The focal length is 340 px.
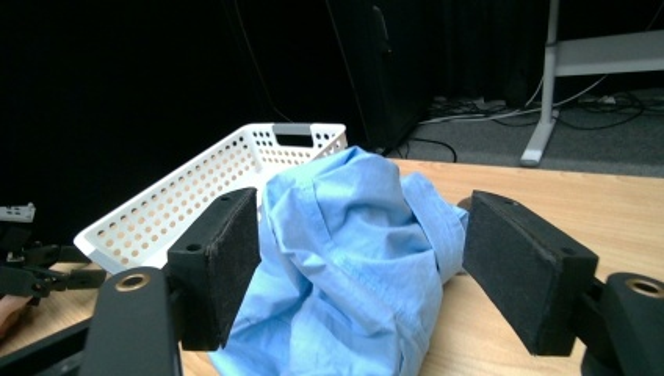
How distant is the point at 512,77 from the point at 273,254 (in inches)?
75.05

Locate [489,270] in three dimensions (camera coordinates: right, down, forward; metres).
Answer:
(0.040, 0.021, 0.087)

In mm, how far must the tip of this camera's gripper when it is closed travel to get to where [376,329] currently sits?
99

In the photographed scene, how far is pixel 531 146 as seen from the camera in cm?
145.3

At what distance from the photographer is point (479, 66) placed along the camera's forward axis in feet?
6.232

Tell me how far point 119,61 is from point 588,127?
76.02 inches

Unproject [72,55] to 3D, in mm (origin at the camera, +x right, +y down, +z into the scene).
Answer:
(-818, -418, 1068)

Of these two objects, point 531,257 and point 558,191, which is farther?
point 558,191

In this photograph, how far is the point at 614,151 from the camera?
1348 mm

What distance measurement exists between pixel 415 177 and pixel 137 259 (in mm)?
371

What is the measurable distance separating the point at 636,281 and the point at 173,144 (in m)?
1.478

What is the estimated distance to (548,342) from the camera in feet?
0.228

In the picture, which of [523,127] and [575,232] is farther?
[523,127]

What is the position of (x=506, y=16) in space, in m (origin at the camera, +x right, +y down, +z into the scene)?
(0.845, -0.826, 1.628)

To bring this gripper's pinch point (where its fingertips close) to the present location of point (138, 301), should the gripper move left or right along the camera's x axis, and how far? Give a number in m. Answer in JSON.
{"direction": "left", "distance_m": 0.042}

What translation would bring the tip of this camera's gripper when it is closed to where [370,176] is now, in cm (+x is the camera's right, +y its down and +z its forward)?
(1.9, -1.5, 13.3)

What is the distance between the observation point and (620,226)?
299 millimetres

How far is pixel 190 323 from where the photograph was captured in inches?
2.76

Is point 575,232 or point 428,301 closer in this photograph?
point 428,301

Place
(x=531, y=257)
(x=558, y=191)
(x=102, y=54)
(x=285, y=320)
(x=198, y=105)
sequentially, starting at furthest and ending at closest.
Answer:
(x=198, y=105), (x=102, y=54), (x=558, y=191), (x=285, y=320), (x=531, y=257)

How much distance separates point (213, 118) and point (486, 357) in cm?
143.5

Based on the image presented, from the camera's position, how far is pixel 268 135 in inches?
21.36

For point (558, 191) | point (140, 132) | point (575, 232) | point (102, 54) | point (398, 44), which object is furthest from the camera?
point (398, 44)

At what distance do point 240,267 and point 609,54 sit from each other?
180.8cm

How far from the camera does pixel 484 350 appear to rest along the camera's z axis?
0.243 meters

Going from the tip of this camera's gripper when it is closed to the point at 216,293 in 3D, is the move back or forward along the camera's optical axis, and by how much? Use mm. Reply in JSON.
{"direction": "back", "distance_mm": 42}

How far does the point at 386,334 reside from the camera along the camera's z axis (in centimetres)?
18.3
